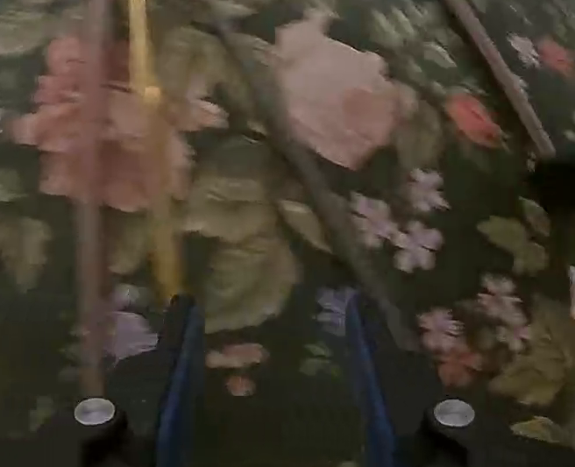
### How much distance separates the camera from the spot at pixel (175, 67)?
Its depth is about 156 mm.

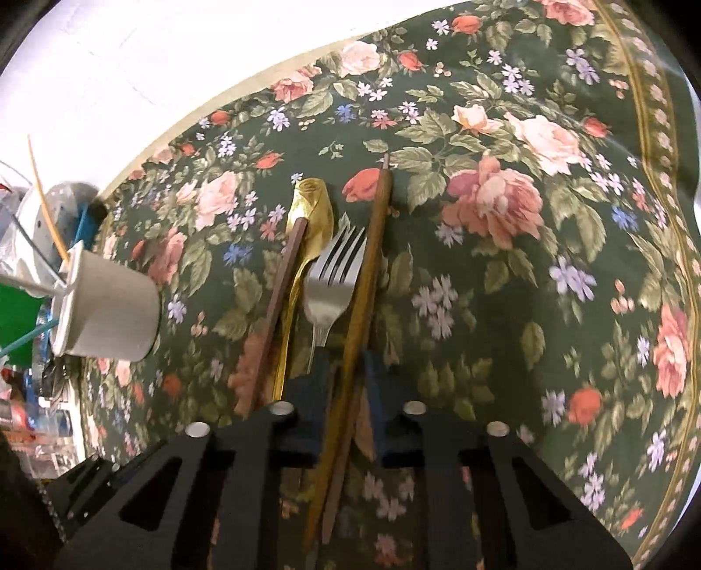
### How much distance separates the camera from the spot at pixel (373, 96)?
Its depth is about 177 mm.

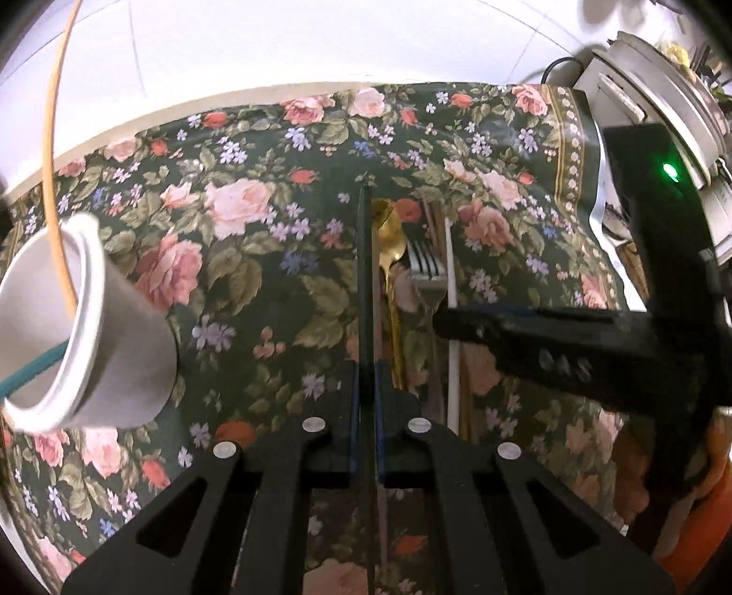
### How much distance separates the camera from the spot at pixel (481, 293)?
Its depth is about 204 mm.

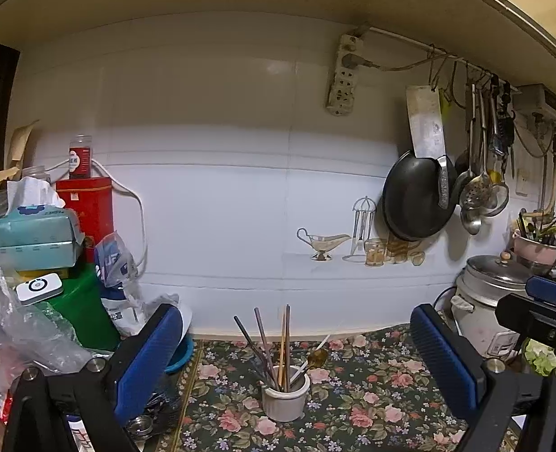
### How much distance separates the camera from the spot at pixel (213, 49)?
Its depth is about 532 mm.

